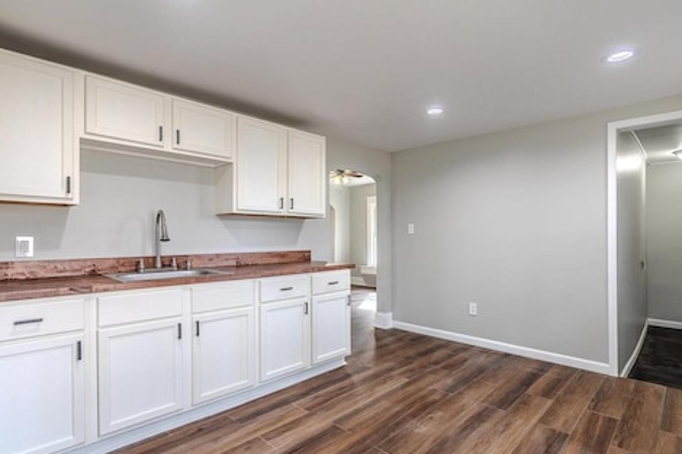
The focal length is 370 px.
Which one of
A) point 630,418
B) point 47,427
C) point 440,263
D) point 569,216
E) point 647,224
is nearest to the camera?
point 47,427

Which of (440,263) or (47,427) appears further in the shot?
(440,263)

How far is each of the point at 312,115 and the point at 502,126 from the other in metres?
1.93

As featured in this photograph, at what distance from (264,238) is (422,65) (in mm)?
2097

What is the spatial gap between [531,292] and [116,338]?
347 centimetres

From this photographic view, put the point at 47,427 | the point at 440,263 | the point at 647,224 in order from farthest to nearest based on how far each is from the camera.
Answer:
1. the point at 647,224
2. the point at 440,263
3. the point at 47,427

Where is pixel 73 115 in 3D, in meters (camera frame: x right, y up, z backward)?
(-1.53, 0.64, -2.30)

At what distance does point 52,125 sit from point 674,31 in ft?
11.4

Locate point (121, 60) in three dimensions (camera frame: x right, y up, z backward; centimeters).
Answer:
(-138, 105, -250)

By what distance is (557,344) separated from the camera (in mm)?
3396

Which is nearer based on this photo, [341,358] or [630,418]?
[630,418]

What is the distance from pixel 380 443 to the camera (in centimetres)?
217

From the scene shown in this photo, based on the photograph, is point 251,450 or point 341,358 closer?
point 251,450

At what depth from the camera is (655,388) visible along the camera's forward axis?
2.78m

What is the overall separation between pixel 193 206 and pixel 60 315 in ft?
4.29

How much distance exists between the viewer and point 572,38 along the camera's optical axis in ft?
6.62

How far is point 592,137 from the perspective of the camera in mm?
3228

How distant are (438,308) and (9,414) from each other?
3742 millimetres

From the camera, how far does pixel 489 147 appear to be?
3964mm

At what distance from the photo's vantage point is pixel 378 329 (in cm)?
482

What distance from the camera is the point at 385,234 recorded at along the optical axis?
4.94 m

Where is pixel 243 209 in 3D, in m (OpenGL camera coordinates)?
(-0.77, 0.14, -3.09)

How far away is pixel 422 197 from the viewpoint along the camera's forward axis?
4.59 metres
